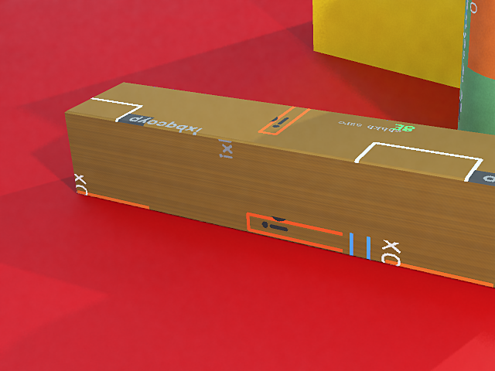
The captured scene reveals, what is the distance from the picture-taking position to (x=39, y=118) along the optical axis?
45.8 cm

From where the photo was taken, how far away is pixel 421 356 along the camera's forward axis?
25.2 centimetres

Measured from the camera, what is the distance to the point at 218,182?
32.5 centimetres

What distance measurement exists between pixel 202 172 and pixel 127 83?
0.251ft

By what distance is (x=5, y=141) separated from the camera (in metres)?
0.43

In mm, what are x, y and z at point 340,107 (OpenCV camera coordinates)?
(50, -42, 449)

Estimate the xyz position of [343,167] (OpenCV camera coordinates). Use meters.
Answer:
(0.034, -0.006, 0.293)

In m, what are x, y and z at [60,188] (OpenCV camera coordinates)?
(-0.084, 0.002, 0.374)

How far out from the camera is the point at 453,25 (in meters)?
0.46

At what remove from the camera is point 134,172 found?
345mm

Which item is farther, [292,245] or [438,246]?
[292,245]

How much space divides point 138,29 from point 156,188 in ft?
0.99

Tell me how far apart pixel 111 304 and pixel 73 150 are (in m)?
0.09

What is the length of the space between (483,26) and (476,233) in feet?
0.31

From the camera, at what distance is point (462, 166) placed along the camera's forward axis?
0.28 meters

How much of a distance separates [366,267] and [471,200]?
4.7 cm

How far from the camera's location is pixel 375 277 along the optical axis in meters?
0.29

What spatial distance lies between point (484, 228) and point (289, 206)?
7.3 cm

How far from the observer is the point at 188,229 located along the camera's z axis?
0.33m

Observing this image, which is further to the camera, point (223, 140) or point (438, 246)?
point (223, 140)

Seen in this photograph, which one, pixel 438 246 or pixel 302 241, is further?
pixel 302 241
